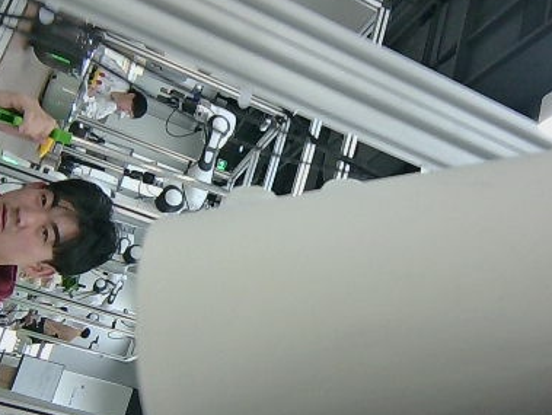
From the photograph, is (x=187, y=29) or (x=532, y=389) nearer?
(x=532, y=389)

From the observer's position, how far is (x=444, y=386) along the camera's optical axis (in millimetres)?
107

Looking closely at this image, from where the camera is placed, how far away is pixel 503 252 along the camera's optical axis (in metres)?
0.106

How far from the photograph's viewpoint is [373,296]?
11.0 centimetres

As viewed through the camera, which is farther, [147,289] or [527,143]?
[527,143]

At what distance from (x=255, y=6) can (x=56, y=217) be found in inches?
41.03

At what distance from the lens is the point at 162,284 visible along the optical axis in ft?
0.402

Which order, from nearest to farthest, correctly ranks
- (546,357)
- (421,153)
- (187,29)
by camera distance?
(546,357) < (187,29) < (421,153)

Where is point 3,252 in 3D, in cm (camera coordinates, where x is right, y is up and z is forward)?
(-53.1, -9.0, 138.2)

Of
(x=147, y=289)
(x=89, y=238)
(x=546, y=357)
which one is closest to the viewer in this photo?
(x=546, y=357)

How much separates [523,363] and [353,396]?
0.093 ft

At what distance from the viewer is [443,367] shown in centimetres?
10.7

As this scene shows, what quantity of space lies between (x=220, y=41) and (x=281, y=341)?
368 millimetres

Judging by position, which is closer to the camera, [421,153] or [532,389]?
[532,389]

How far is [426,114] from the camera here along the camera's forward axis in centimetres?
48.3

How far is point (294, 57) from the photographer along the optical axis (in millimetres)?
463

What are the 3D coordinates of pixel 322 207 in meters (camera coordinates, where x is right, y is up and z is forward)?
(0.009, 0.000, 0.125)

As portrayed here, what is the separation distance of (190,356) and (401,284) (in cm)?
3.8

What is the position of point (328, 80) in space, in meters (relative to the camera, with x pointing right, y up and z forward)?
(0.036, 0.087, 0.468)

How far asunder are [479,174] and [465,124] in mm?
393

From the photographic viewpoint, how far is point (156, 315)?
12.0 centimetres

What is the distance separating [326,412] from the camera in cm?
11.2

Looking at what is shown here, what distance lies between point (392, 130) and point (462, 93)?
0.067 metres
